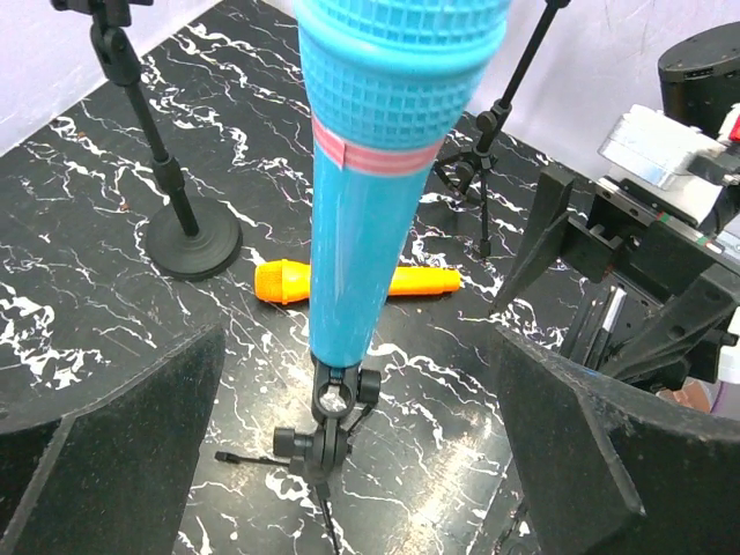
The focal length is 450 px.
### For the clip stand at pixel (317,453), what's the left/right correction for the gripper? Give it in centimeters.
Left 1.8 centimeters.

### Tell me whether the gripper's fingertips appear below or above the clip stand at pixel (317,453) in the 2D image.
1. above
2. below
1.

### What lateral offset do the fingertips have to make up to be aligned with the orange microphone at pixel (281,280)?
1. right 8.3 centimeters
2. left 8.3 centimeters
2.

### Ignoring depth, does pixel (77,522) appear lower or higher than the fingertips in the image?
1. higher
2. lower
2.

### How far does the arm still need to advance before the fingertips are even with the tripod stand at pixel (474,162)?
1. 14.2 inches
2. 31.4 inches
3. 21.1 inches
1.

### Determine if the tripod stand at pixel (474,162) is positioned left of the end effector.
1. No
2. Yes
1.

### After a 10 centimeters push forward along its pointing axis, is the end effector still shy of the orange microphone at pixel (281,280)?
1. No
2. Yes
2.

